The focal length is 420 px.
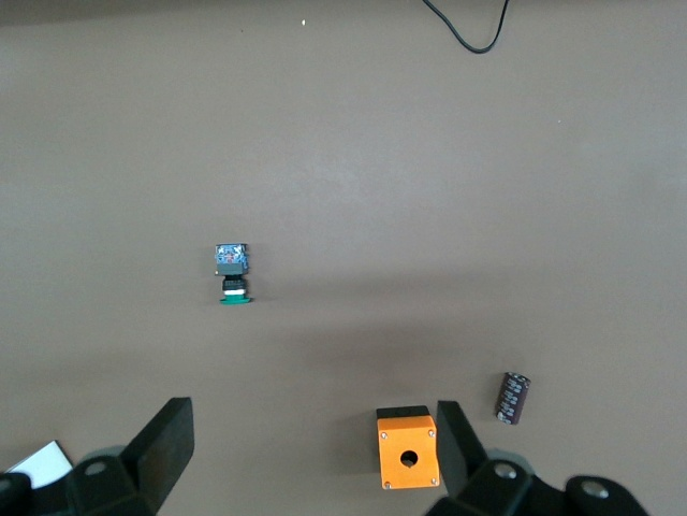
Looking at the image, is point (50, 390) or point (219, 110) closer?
point (219, 110)

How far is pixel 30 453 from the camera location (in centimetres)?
59.2

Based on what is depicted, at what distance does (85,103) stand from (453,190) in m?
0.500

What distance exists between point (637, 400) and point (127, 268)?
72.3 centimetres

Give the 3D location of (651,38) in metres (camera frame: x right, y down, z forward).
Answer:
(0.387, -0.281, 0.523)

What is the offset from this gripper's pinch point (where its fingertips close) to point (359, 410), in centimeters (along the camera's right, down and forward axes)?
(2.9, 14.9, 41.3)

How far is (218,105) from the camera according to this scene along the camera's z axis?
541 millimetres

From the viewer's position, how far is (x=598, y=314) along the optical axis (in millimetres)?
557

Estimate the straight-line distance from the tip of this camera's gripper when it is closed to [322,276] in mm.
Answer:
398

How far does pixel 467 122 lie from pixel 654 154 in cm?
24.8

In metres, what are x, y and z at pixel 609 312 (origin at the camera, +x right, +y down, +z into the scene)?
(0.355, 0.071, 0.557)

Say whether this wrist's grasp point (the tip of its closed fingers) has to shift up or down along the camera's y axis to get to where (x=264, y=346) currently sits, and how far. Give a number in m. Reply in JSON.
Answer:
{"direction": "down", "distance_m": 0.060}

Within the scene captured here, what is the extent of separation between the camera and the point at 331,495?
589 mm

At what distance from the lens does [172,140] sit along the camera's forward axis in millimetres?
547

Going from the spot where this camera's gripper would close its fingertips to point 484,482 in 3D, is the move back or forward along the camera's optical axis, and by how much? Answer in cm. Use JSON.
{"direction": "back", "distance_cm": 6.2}

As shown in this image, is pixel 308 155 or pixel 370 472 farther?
pixel 370 472

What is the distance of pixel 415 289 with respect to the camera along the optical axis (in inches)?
22.01

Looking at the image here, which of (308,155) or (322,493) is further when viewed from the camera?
(322,493)

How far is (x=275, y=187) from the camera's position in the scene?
55.0 cm

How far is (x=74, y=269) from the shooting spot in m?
0.566

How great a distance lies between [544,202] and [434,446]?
13.57 inches

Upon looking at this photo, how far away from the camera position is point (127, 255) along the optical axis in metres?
0.562

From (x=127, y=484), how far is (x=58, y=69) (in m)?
0.624

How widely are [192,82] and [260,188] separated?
0.163m

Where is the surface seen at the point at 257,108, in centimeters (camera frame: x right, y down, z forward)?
(-11.6, -19.8, 54.1)
